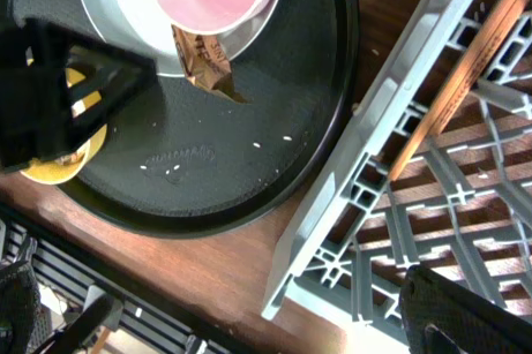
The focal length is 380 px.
The gripper's vertical error to the grey plate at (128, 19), expressed in its own frame, is 34mm up.
The distance between the camera and the grey plate comes out to 343mm.
With respect to the fingers, the grey plate is located on the left.
